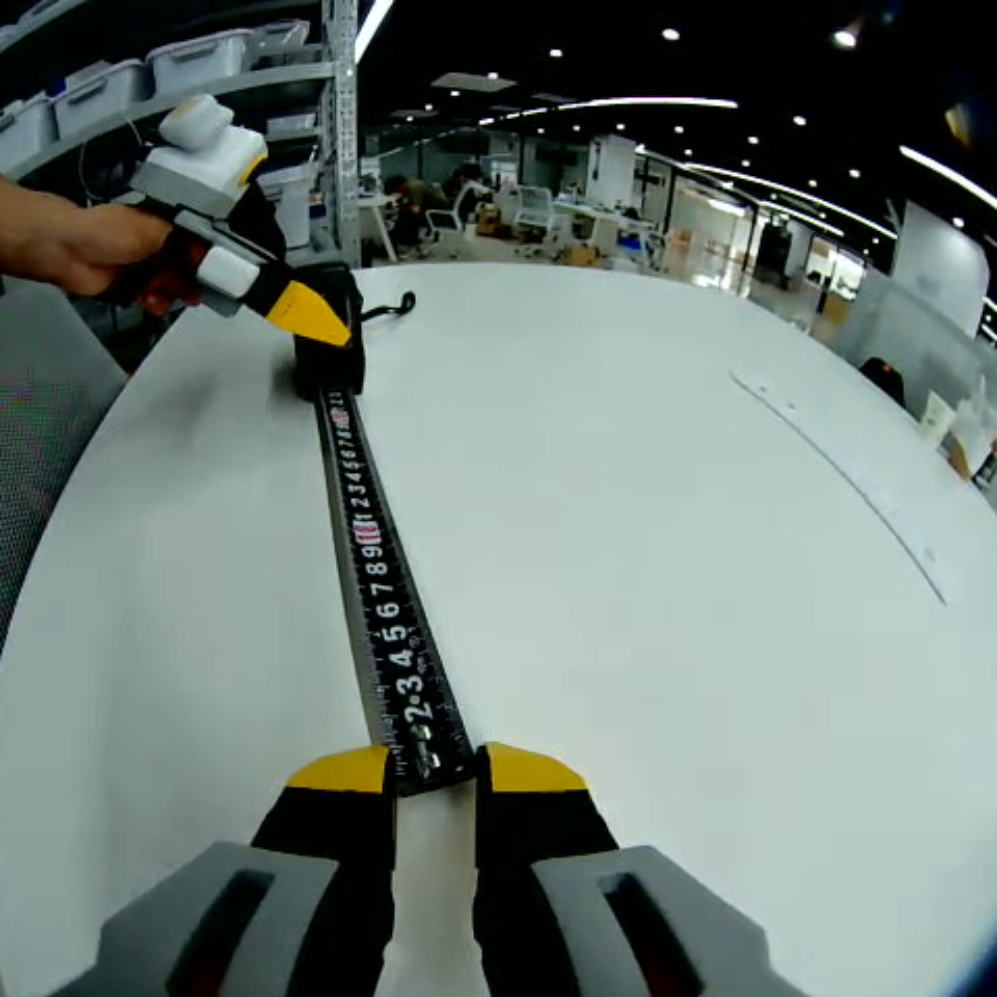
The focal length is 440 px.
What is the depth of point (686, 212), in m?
3.63
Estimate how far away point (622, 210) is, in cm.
370.2
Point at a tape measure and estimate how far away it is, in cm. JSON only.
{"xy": [406, 690], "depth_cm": 13.0}
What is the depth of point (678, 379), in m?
0.33
